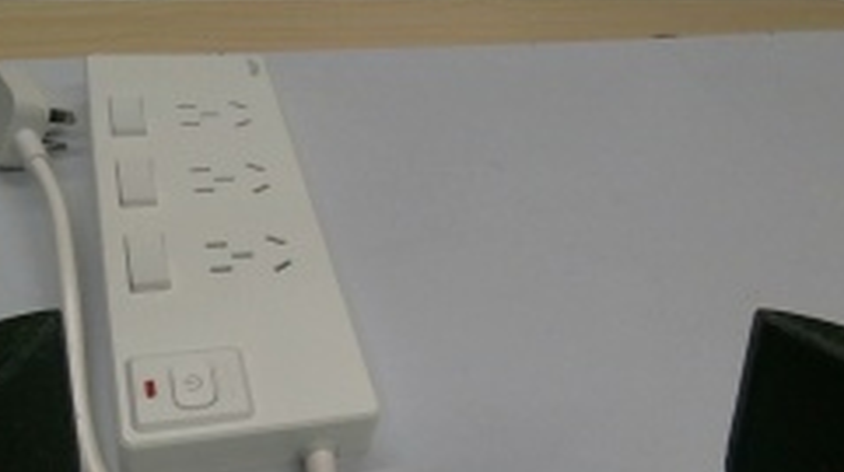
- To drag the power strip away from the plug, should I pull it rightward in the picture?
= yes
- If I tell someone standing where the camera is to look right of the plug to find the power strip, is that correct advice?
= yes
